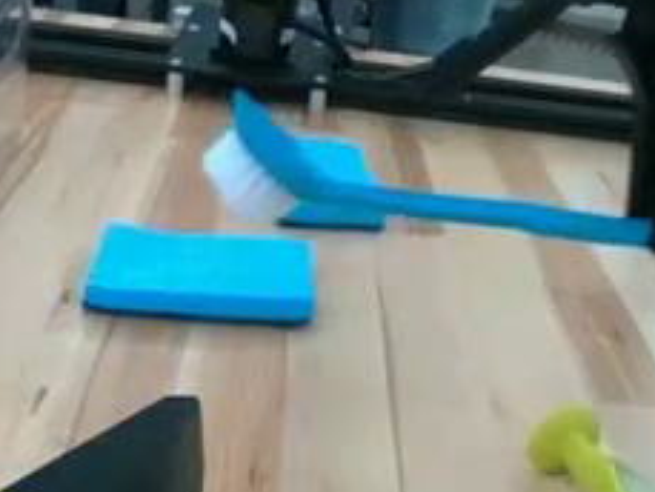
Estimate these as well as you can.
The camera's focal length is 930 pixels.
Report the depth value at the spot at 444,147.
roughly 67 cm

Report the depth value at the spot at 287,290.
roughly 43 cm

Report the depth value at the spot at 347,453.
roughly 35 cm

